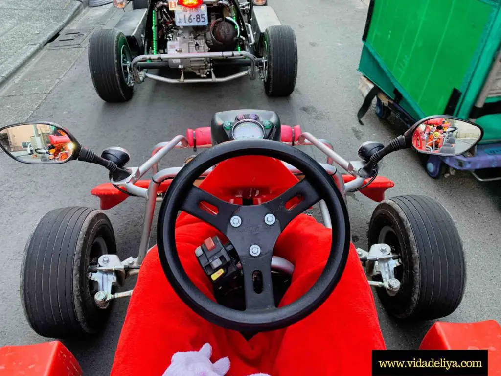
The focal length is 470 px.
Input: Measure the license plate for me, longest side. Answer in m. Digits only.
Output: 0.18
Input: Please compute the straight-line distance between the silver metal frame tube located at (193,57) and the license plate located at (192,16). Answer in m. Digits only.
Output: 0.30
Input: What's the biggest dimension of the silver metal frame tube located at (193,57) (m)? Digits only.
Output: 0.70
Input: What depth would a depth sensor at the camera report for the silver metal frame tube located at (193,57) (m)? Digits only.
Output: 2.59
